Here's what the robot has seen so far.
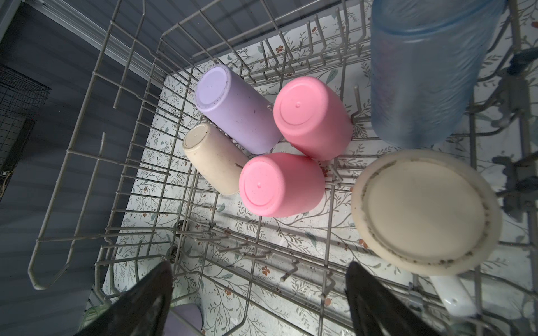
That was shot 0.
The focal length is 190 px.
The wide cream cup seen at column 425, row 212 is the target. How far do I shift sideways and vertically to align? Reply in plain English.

You point straight at the wide cream cup seen at column 425, row 212 after moving 11.3 cm to the right and 0.3 cm up.

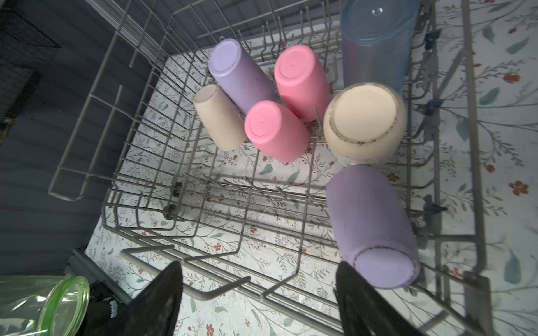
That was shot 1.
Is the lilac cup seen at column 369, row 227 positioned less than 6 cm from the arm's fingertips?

No.

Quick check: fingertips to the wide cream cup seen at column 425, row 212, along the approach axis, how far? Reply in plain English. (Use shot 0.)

The approach-axis offset between the TCP and the wide cream cup seen at column 425, row 212 is 3.6 cm.

